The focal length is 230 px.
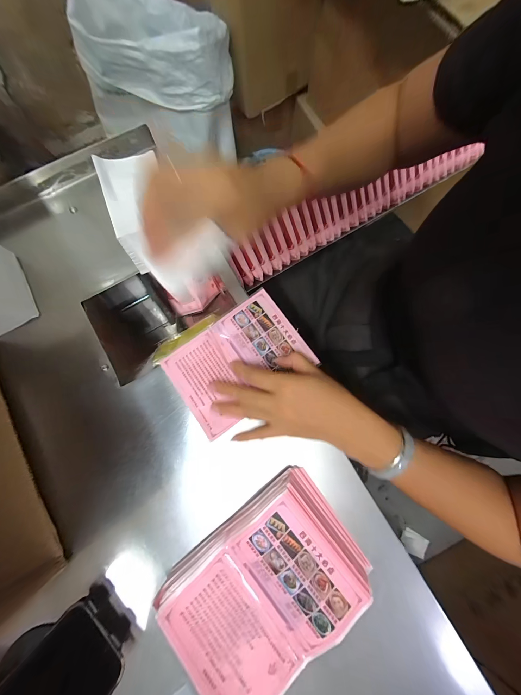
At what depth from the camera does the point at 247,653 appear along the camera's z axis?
21.4cm

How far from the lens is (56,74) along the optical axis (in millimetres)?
961

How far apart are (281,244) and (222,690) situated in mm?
524

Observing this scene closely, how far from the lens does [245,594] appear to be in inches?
8.98

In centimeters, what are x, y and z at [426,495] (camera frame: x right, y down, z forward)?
(16.4, 14.7, 22.9)

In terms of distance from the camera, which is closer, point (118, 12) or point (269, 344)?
point (269, 344)

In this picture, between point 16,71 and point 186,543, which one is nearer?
point 186,543

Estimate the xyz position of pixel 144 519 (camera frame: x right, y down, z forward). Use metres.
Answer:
(-0.128, 0.191, 0.256)

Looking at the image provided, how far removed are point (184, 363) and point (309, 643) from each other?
30.2cm

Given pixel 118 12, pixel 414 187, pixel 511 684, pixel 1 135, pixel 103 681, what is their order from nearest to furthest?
pixel 103 681, pixel 414 187, pixel 511 684, pixel 118 12, pixel 1 135

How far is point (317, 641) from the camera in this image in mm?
213

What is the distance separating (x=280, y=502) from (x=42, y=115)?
1685 mm

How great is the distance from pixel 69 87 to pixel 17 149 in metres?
0.379

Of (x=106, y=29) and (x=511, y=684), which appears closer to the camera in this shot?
(x=511, y=684)

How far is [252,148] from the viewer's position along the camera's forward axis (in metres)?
0.949

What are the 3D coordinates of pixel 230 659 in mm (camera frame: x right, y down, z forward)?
(-28, 286, 212)

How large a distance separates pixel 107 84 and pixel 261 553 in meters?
0.958

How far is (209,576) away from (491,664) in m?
0.854

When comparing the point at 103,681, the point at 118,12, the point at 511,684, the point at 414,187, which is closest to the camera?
the point at 103,681

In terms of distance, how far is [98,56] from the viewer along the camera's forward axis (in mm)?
502

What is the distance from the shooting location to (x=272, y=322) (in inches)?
11.49

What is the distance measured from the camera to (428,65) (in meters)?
0.228

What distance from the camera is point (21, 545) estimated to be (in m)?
0.249
